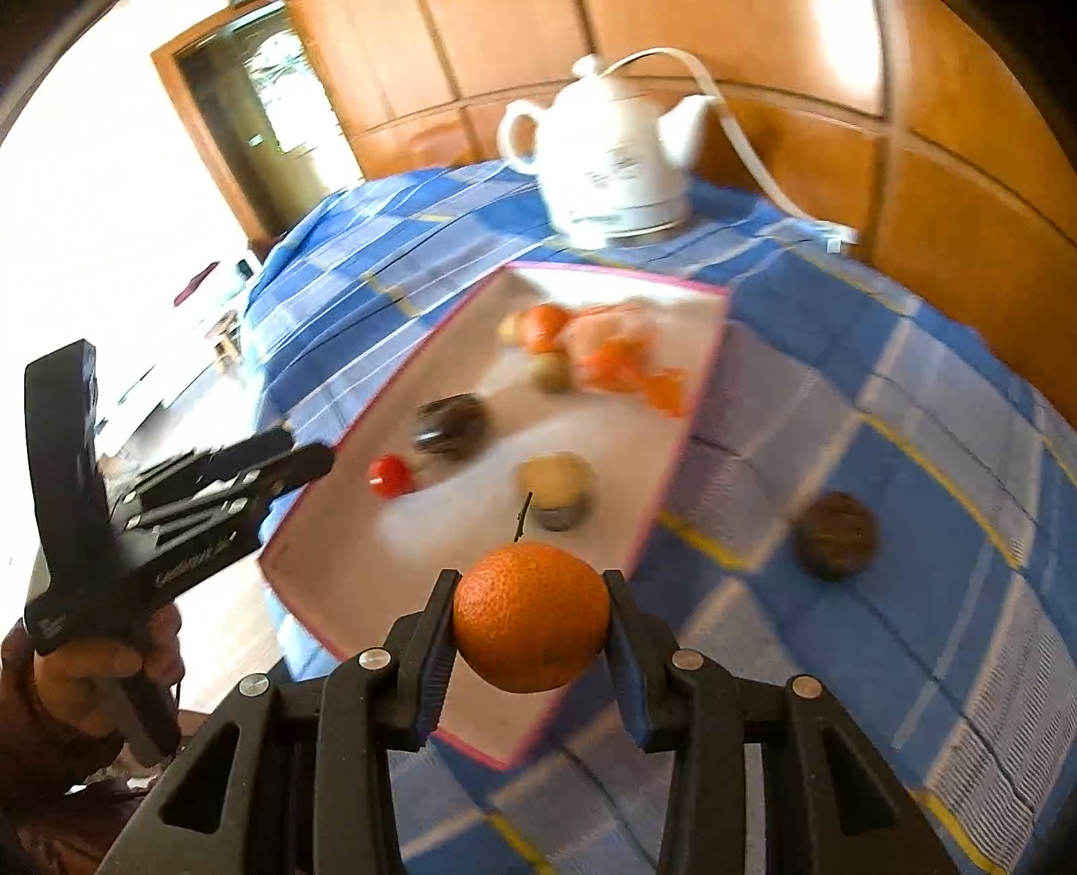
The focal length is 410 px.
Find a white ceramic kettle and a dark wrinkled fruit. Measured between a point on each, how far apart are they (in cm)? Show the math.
White ceramic kettle: pixel (611, 162), depth ≈ 28.2 cm
Dark wrinkled fruit: pixel (450, 427), depth ≈ 22.2 cm
Offset across the image ≈ 26.9 cm
Depth offset = 28.2 - 22.2 = 6.0 cm
Total distance = √(offset across the image² + depth offset²) = √(26.9² + 6.0²) = 27.6 cm
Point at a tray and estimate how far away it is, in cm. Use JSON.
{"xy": [353, 560], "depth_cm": 22.5}
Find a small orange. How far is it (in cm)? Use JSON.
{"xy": [532, 606], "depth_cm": 9.4}
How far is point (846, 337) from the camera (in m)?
0.235
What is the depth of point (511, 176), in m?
0.576
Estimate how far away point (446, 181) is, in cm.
64.5
